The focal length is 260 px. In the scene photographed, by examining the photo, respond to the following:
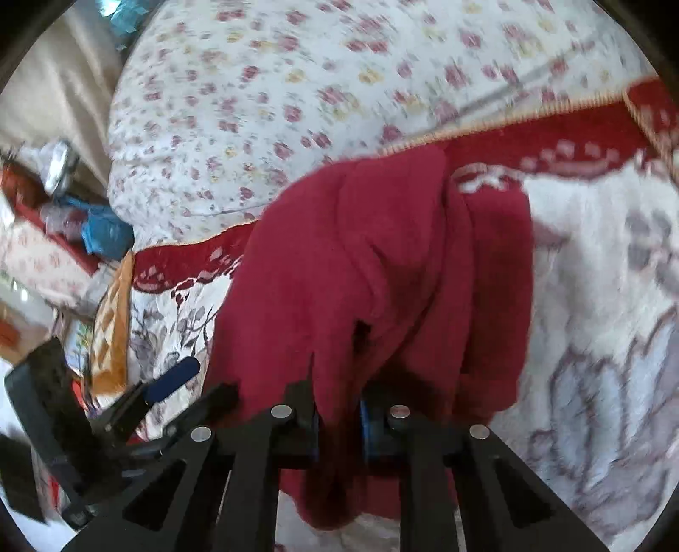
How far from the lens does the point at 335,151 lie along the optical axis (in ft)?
1.043

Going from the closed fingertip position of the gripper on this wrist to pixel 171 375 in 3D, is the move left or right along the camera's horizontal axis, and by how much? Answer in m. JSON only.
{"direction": "left", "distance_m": 0.140}

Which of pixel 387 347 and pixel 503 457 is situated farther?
pixel 387 347

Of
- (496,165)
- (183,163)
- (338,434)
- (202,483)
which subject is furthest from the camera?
(183,163)

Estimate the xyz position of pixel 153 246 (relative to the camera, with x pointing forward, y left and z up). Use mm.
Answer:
(551, 473, 119)

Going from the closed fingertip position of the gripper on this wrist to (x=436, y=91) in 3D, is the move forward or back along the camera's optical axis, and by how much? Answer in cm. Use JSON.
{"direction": "forward", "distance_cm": 8.8}

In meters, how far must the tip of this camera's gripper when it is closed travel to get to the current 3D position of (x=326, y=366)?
0.041

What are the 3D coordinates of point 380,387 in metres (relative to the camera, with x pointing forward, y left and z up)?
(0.092, -0.017, -0.035)

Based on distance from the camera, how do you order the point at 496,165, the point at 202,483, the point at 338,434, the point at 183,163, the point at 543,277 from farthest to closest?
1. the point at 183,163
2. the point at 496,165
3. the point at 543,277
4. the point at 338,434
5. the point at 202,483

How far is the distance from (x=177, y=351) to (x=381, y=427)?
0.381 meters

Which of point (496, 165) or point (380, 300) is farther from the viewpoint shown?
point (496, 165)

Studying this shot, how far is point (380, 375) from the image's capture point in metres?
0.099

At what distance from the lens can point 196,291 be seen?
1.287 ft

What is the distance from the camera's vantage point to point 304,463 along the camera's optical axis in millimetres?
67

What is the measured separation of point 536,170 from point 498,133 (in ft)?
0.287

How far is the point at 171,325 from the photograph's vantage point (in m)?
0.464

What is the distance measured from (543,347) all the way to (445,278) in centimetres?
7.2

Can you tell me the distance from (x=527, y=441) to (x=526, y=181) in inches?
7.53

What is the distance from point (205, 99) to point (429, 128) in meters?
0.380

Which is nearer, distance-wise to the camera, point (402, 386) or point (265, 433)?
point (265, 433)

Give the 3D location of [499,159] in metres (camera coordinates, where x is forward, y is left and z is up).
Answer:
(0.189, -0.157, 0.127)

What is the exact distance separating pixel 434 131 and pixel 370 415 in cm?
31.3

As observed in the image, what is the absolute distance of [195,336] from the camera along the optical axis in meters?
0.330

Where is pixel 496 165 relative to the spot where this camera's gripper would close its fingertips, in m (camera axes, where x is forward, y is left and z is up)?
(0.057, -0.148, 0.154)

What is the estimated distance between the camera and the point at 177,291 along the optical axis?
50.9cm

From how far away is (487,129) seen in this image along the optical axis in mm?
218

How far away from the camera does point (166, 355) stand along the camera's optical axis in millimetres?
389
